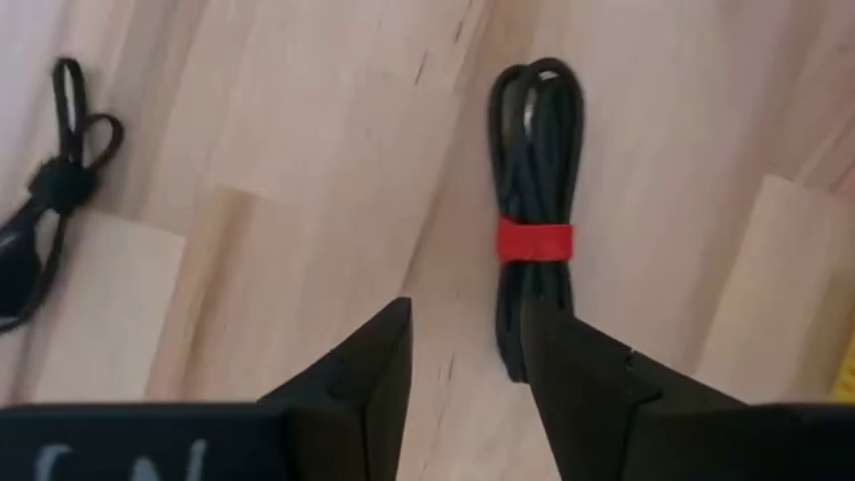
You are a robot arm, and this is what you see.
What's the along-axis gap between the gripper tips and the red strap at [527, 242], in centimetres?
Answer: 5.7 cm along the approach axis.
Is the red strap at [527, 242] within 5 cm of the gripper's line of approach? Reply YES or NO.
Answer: YES
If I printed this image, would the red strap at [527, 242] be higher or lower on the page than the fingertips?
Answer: The red strap at [527, 242] is higher in the image.
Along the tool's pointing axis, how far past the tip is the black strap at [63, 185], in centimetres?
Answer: About 6.7 cm along the axis.
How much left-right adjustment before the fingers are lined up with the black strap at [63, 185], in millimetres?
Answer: About 153 mm to the left.
